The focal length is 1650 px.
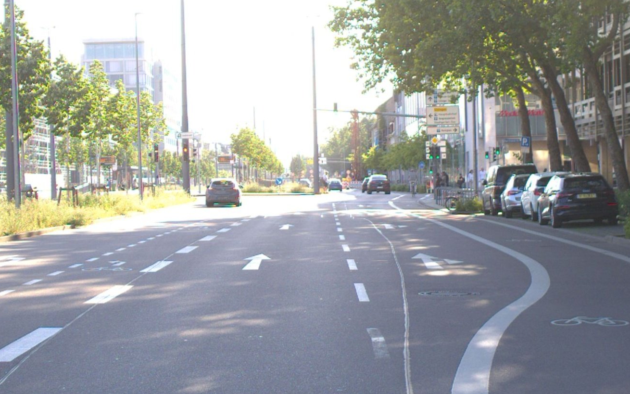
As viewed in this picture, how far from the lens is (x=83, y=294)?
2130 cm

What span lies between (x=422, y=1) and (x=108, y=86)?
1481 cm

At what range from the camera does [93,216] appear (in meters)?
47.2

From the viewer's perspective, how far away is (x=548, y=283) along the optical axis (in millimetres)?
22986

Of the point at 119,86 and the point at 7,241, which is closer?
the point at 7,241

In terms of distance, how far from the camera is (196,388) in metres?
12.2

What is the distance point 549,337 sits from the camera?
15.8 metres

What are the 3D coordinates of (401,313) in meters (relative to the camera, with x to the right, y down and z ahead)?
(0.96, 1.28, 18.30)

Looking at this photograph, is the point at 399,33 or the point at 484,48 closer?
the point at 484,48

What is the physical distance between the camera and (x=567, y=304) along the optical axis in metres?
19.6

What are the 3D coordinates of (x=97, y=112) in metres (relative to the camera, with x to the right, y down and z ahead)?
(-7.43, -2.87, 56.31)

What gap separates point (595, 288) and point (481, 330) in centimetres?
591

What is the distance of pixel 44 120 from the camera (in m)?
46.6

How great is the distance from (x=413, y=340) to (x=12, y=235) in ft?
74.1

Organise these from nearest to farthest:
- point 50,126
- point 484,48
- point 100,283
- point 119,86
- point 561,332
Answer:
point 561,332
point 100,283
point 50,126
point 484,48
point 119,86

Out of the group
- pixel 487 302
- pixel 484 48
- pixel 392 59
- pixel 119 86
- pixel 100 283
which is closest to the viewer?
pixel 487 302

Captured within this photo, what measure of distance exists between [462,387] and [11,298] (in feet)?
32.0

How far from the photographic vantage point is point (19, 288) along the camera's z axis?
2240 cm

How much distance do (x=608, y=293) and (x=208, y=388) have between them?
9.94 metres

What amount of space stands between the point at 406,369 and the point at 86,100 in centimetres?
4437

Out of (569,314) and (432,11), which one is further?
(432,11)

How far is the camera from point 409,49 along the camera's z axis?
2639 inches

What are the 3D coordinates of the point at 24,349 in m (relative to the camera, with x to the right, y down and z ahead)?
(-2.62, 1.37, 14.81)
